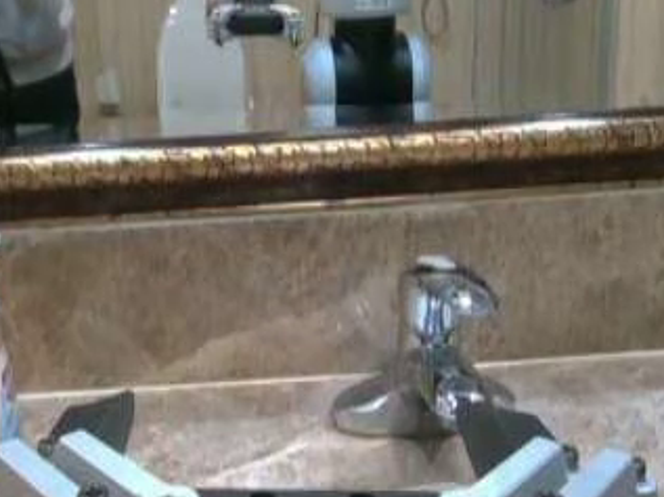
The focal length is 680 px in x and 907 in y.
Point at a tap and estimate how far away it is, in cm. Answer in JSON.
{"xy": [428, 286], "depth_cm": 44.0}
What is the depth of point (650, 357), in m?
0.562
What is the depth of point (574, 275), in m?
0.552
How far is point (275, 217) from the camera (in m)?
0.543
